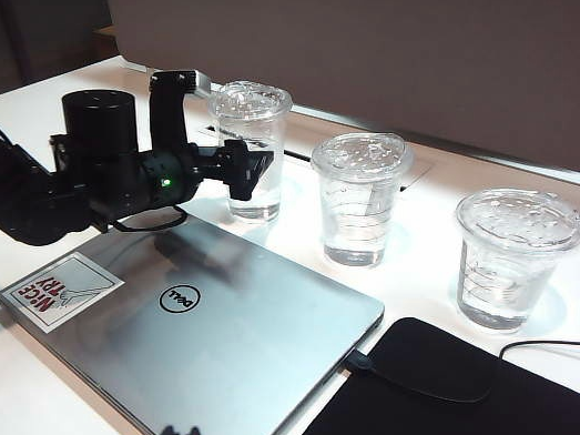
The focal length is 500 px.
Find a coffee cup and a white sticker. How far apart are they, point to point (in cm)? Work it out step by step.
Coffee cup: pixel (253, 119), depth ≈ 54.5 cm
White sticker: pixel (61, 291), depth ≈ 52.3 cm
Gap across the image ≈ 27.1 cm
Depth gap = 54.5 − 52.3 = 2.2 cm
Distance = √(gap across the image² + depth gap²) = √(27.1² + 2.2²) = 27.2 cm
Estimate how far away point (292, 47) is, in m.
0.825
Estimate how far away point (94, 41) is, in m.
2.814
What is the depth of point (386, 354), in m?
0.441
